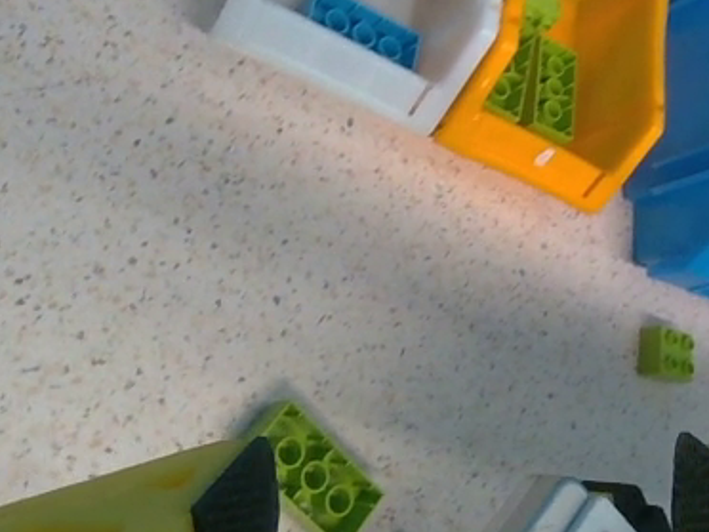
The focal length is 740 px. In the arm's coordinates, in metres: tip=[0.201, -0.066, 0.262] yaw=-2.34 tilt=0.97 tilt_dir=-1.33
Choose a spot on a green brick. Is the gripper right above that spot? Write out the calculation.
Green brick: at (666, 349)
Going straight down, the gripper lands at: (78, 450)
Offset right in the image ≈ 0.333 m
Offset up in the image ≈ 0.062 m
Image right, in the arm's axes = (cos(yaw), sin(yaw)) = (cos(-2.34), sin(-2.34)) = (-0.696, -0.718)
Image up, in the arm's axes = (-sin(yaw), cos(yaw)) = (0.718, -0.696)
Move = offset right × image right + offset up × image up = 0.333 × (-0.696, -0.718) + 0.062 × (0.718, -0.696) = (-0.187, -0.282) m
Goal = tip + move = (0.201, -0.066) + (-0.187, -0.282) = (0.014, -0.348) m
Length of the move = √((-0.187)² + (-0.282)²) = 0.338 m
Lined up (within 0.02 m)? 0.338 ≥ 0.02, so no
